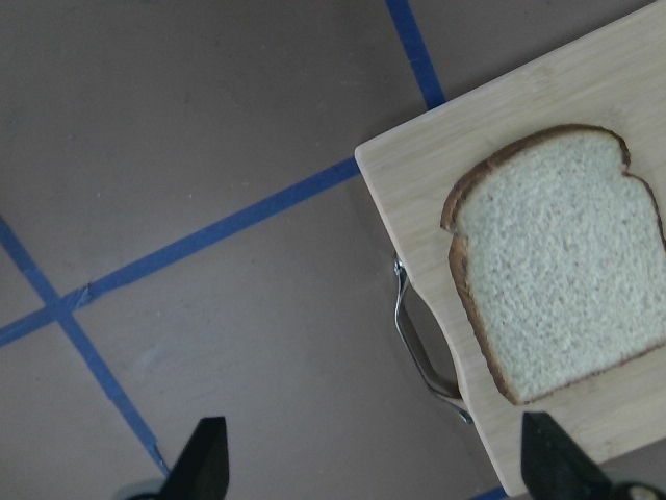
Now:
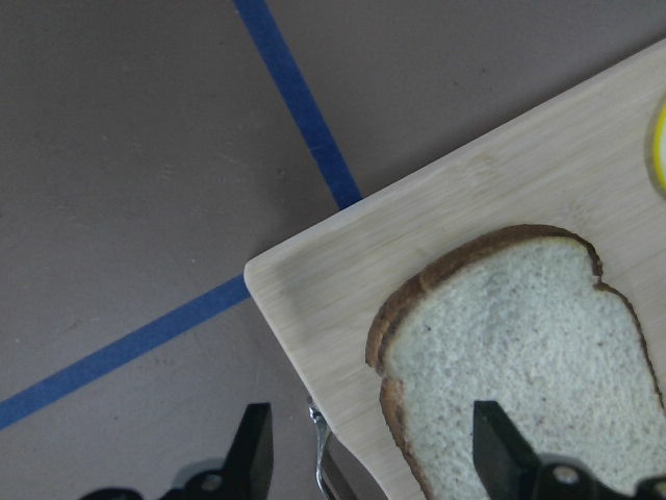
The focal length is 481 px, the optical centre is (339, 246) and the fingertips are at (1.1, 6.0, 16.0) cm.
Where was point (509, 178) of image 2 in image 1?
[562, 87]
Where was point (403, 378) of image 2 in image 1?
[469, 235]
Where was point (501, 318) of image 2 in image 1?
[547, 194]
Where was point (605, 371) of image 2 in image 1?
[627, 245]
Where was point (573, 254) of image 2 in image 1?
[608, 146]
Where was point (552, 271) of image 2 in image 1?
[590, 159]
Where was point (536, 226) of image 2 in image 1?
[580, 125]
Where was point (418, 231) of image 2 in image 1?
[489, 125]
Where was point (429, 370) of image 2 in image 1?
[489, 231]
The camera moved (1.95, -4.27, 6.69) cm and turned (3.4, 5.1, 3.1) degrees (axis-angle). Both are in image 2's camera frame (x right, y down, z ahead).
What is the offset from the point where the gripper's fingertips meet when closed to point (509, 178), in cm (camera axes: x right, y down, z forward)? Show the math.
Match in image 1: (562, 87)
Lens distortion: small
Without the rotation = (562, 87) rotated by (-3.4, -5.1, -3.1) degrees = (501, 113)
Disparity in y = 113 − 178 = -65 px
Pixels from centre = 113 − 246 = -133 px
Depth = (focal length × move down − pixels from centre × move ahead) / disparity = (481 × (-4.27) − (-133) × 6.69) / (-65) = (-2053.87 − (-889.77)) / (-65) = -1164.1 / (-65) = 17.9 cm
Right of the camera = (x − centre x) × depth / focal length = (509 − 339) × 17.9 / 481 = 6.3 cm
Down from the camera = (y − centre y) × depth / focal length = (178 − 246) × 17.9 / 481 = -2.5 cm
Offset = (right, down, depth) − fingertips = (6.3, -2.5, 17.9) − (1.1, 6.0, 16.0) = (5.2, -8.5, 1.9) cm
Would closing now pinch that exact spot? no
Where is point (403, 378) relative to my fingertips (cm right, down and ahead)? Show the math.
Match in image 1: (469, 235)
Lens distortion: small
Without the rotation = (469, 235) rotated by (-3.4, -5.1, -3.1) degrees = (424, 258)
Disparity in y = 258 − 378 = -120 px
Pixels from centre = 258 − 246 = 12 px
Depth = (focal length × move down − pixels from centre × move ahead) / disparity = (481 × (-4.27) − 12 × 6.69) / (-120) = (-2053.87 − 80.28) / (-120) = -2134.15 / (-120) = 17.8 cm
Right of the camera = (x − centre x) × depth / focal length = (403 − 339) × 17.8 / 481 = 2.4 cm
Down from the camera = (y − centre y) × depth / focal length = (378 − 246) × 17.8 / 481 = 4.9 cm
Offset = (right, down, depth) − fingertips = (2.4, 4.9, 17.8) − (1.1, 6.0, 16.0) = (1.3, -1.1, 1.8) cm
Would closing now pinch that exact spot? no
